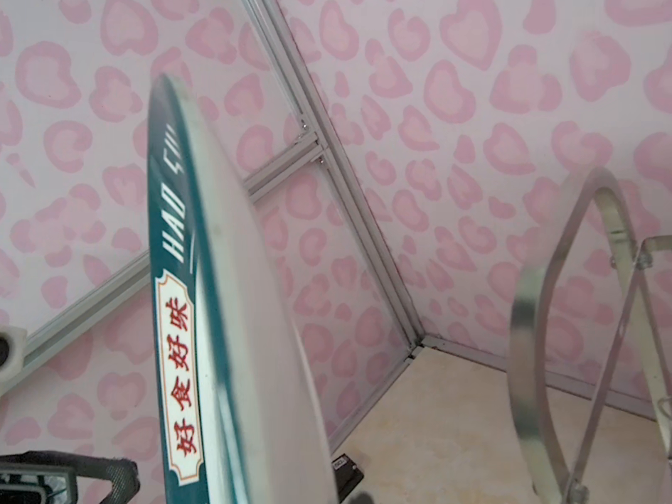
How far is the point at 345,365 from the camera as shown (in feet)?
2.797

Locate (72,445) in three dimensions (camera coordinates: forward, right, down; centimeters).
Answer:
(60.6, -34.3, 23.6)

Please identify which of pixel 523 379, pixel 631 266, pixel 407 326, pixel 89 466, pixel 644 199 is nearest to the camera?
pixel 523 379

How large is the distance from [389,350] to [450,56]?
52.8 cm

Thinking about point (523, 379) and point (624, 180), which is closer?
point (523, 379)

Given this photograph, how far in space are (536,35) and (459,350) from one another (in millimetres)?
504

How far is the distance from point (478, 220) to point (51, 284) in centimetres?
55.5

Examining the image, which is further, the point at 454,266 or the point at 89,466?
the point at 454,266

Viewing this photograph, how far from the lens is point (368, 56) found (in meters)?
0.625

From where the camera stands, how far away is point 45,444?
1.930 feet

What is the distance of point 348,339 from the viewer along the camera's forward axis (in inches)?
33.46

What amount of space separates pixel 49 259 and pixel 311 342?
0.412m

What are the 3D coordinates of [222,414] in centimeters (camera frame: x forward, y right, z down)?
(7.9, -1.9, 2.5)

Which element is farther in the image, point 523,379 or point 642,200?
point 642,200

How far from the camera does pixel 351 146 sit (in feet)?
2.468

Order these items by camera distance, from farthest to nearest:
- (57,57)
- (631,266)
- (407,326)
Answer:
1. (407,326)
2. (57,57)
3. (631,266)

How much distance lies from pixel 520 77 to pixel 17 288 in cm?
61.2

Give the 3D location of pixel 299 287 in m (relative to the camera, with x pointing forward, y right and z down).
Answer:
(0.783, -0.061, 0.055)

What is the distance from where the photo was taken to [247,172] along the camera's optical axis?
714 millimetres

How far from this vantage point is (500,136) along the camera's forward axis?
0.555m

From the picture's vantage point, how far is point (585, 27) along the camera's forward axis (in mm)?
431

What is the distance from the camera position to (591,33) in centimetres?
43.0

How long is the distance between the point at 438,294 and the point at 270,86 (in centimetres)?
41.6
